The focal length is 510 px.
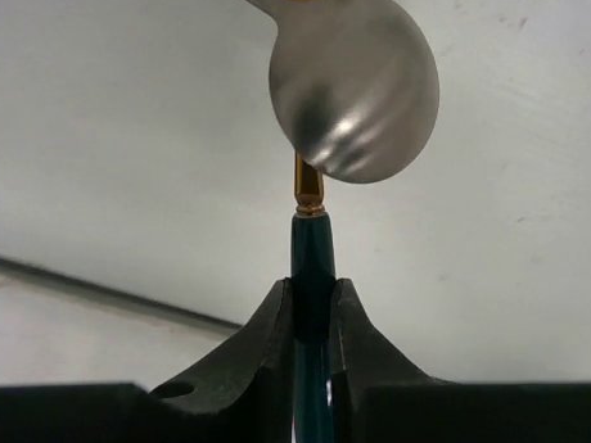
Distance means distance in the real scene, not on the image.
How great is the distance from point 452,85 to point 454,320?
0.566 feet

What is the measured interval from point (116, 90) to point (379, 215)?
132 millimetres

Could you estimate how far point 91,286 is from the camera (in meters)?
0.348

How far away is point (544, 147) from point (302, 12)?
5.34 inches

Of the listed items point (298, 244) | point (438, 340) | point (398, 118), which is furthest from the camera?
point (438, 340)

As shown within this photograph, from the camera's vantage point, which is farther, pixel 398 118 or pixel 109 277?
pixel 109 277

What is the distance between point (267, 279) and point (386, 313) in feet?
0.255

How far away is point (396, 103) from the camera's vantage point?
113 millimetres

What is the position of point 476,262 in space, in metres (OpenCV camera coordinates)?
(0.098, 0.022, 0.268)

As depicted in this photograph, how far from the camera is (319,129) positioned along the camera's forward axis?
0.377 ft

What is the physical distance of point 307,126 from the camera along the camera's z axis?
0.116 meters

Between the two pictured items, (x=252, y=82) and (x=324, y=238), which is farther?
(x=252, y=82)

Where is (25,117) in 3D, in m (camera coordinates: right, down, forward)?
(-0.122, -0.047, 0.238)

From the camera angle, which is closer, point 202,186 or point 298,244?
point 298,244

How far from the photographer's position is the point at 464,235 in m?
0.253

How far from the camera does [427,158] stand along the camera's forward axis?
219mm

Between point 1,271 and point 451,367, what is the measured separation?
0.314 meters

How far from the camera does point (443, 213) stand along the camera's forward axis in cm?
24.3

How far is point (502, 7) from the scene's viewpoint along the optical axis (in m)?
0.164

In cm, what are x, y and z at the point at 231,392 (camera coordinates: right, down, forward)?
(-0.9, 2.4, 7.1)

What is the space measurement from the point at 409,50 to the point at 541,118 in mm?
109

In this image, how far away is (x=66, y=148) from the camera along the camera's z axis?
0.817ft

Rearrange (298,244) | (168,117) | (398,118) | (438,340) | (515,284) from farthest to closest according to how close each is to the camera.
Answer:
(438,340) → (515,284) → (168,117) → (298,244) → (398,118)
